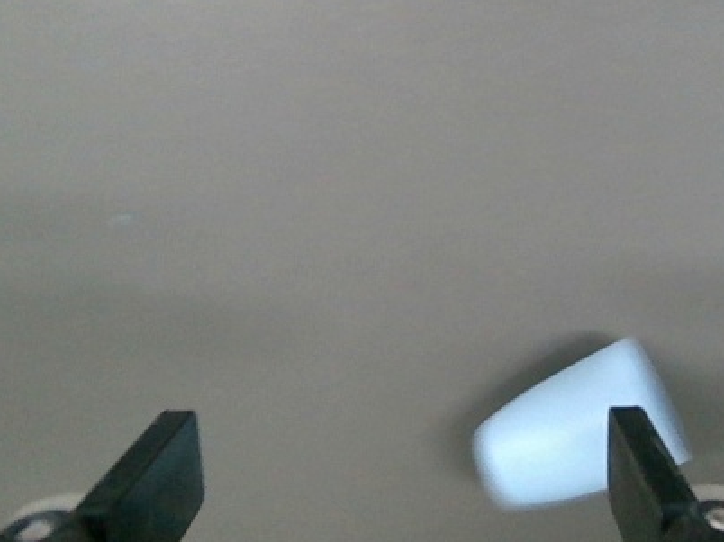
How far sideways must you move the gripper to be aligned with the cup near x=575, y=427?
Right 8.6 cm
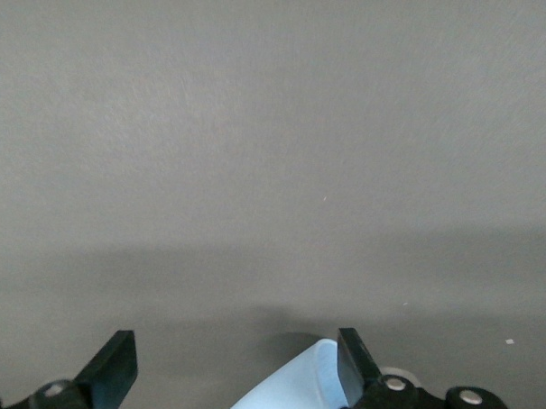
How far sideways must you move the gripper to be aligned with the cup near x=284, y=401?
Right 2.3 cm
